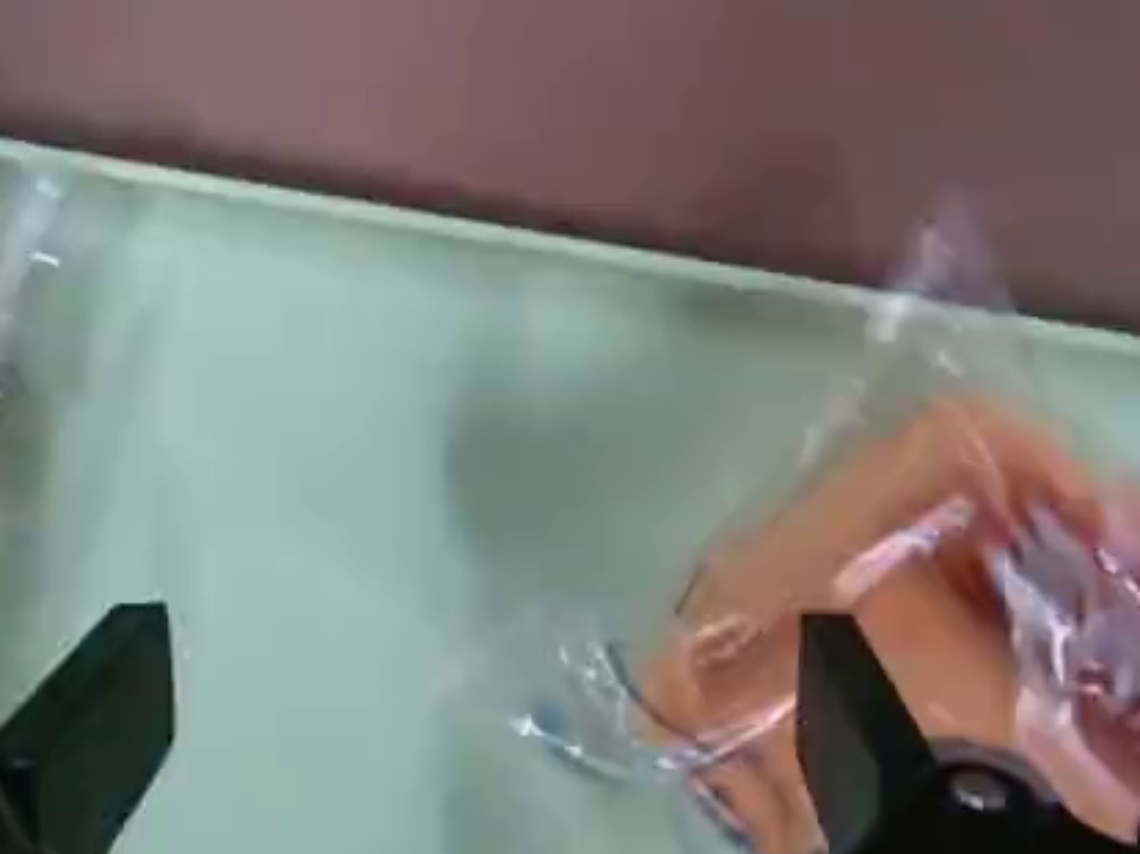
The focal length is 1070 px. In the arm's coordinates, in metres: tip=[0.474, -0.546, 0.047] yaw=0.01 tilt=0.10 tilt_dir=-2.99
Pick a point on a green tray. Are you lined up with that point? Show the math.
Green tray: at (351, 428)
Spot straight below the gripper: (529, 514)
Offset right in the picture ≈ -0.034 m
Offset up in the picture ≈ 0.016 m
Picture right, in the arm's axes = (cos(yaw), sin(yaw)) = (cos(0.01), sin(0.01)) = (1.000, 0.010)
Picture up, in the arm's axes = (-sin(yaw), cos(yaw)) = (-0.010, 1.000)
Move = offset right * picture right + offset up * picture up = -0.034 * (1.000, 0.010) + 0.016 * (-0.010, 1.000) = (-0.034, 0.016) m
Goal = tip + move = (0.474, -0.546) + (-0.034, 0.016) = (0.440, -0.530) m
Distance to move = sqrt((-0.034)^2 + 0.016^2) = 0.038 m
Lined up (within 0.02 m)? 0.038 >= 0.02, so no
